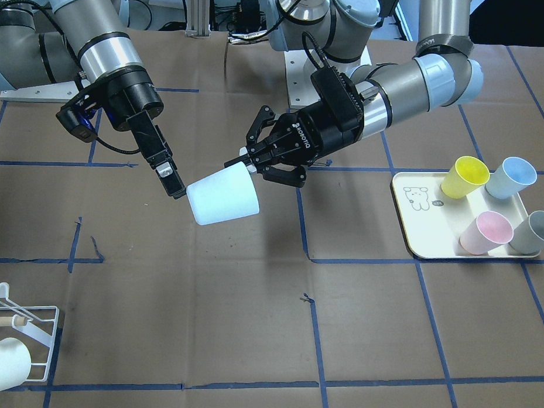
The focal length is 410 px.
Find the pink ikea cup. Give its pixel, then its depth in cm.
(489, 230), 87.7 cm
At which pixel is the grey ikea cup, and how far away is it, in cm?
(536, 233), 85.3 cm
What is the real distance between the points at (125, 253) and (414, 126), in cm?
79.8
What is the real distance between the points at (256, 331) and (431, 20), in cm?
62.0
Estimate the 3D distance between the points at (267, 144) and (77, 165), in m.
0.563
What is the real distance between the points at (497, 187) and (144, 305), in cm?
83.3
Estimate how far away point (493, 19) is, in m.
2.226
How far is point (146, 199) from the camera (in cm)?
92.1
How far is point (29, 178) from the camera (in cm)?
93.4
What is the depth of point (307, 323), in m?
0.799
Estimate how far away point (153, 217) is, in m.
0.901
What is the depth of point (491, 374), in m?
0.769
